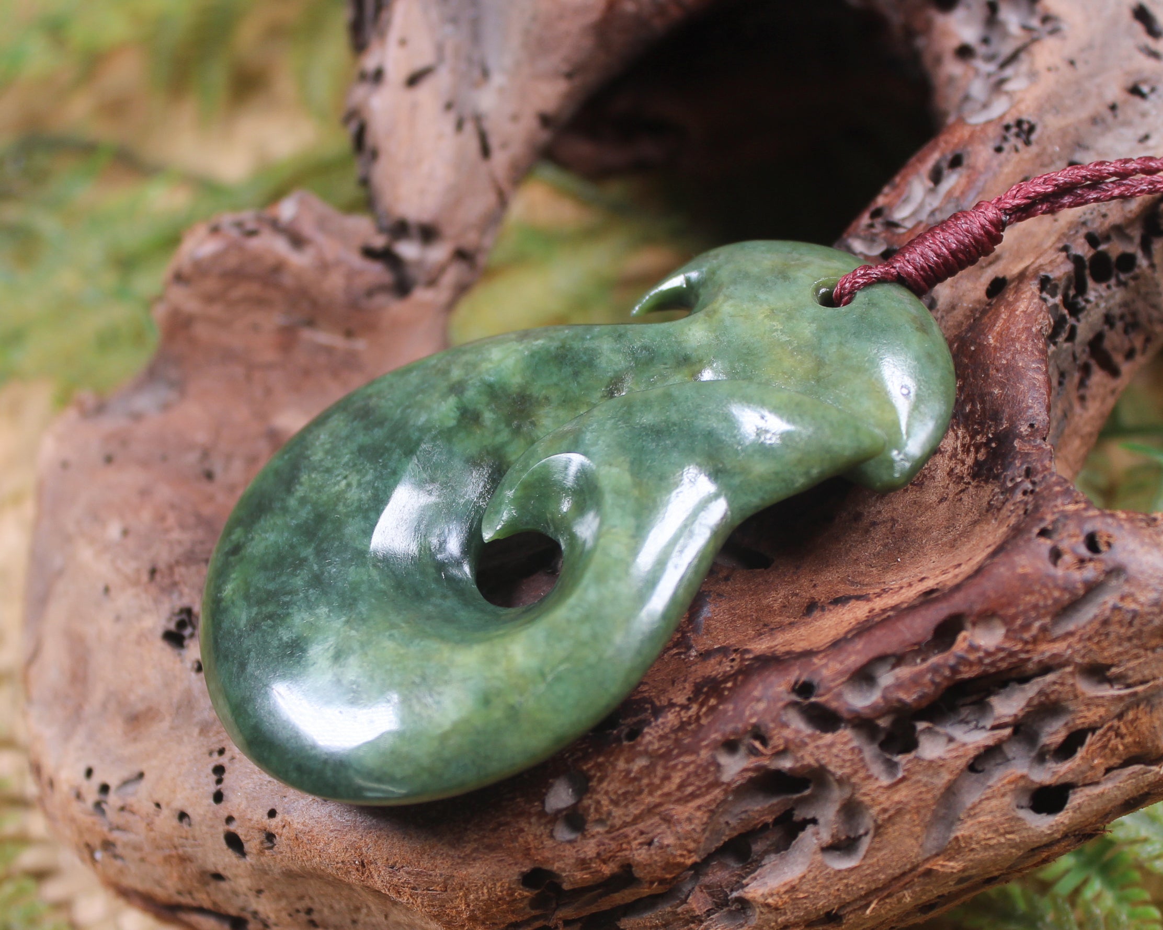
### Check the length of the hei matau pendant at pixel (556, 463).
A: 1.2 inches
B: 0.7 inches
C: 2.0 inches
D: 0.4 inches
C

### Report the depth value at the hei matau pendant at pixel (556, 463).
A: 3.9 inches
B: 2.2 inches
A

